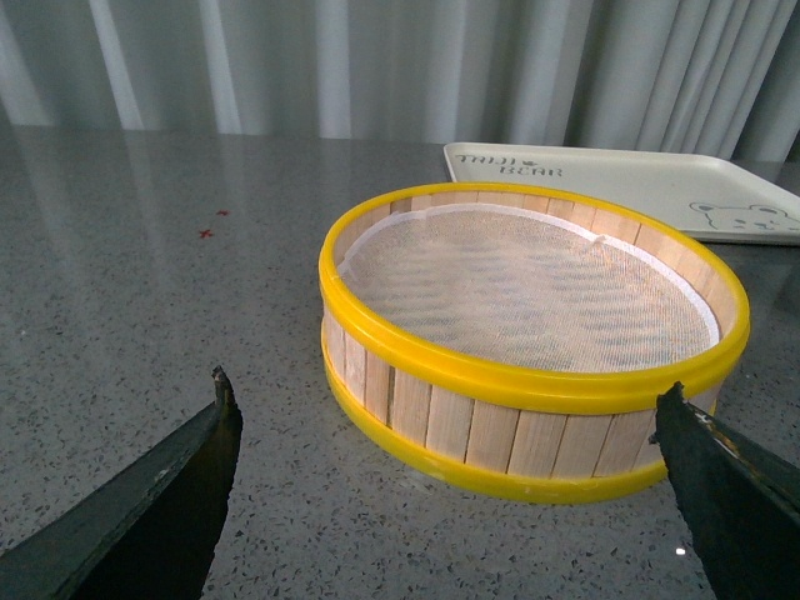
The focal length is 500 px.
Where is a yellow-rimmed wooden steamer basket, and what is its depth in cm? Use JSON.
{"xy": [518, 431], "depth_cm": 19.0}
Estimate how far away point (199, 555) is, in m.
0.083
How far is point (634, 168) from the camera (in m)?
0.667
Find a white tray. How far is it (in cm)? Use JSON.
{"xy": [709, 199], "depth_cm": 56.7}
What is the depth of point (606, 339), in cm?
26.5
